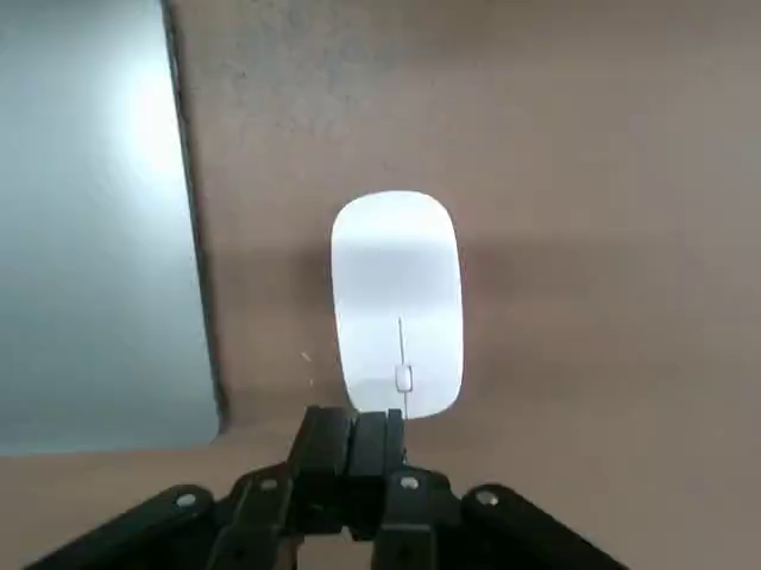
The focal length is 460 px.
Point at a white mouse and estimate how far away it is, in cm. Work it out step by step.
Location: (395, 264)
Endpoints: (391, 191), (403, 411)
Size in the image = √((403 − 391)² + (411 − 191)²) = 220 px
True size ≈ 10.7 cm
Distance from the camera = focal length × true size / size in the image = 460 × 10.7 / 220 = 22.4 cm
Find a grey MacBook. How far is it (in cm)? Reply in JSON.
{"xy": [107, 361], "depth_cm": 22.1}
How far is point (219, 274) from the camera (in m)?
0.222
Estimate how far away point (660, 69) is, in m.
0.211
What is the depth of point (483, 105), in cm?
21.1
